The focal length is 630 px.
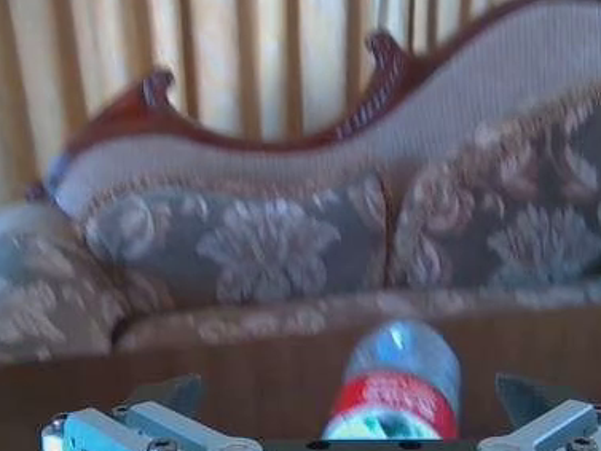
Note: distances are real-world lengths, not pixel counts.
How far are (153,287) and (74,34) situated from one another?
3.440 feet

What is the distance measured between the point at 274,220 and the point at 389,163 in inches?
14.32

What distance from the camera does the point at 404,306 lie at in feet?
4.606

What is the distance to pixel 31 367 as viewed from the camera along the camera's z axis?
1.495ft

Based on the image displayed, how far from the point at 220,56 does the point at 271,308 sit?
1010mm

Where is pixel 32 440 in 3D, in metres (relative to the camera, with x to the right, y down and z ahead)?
(-0.159, 0.128, 0.374)

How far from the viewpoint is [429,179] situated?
1.482 m

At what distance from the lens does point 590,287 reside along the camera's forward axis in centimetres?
144.9

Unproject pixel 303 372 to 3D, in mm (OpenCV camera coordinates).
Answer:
(2, 100, 426)

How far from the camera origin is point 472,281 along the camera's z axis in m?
1.449

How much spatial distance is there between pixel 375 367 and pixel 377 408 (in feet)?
0.123

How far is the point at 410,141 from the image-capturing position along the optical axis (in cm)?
164.2

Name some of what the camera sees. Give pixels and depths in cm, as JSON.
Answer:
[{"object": "bottle", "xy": [394, 384], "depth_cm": 31.8}]

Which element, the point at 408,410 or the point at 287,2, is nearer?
the point at 408,410

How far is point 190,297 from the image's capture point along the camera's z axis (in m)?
1.364

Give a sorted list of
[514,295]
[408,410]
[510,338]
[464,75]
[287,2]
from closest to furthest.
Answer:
[408,410] < [510,338] < [514,295] < [464,75] < [287,2]

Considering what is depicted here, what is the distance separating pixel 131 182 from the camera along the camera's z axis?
1402mm

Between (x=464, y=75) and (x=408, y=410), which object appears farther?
(x=464, y=75)
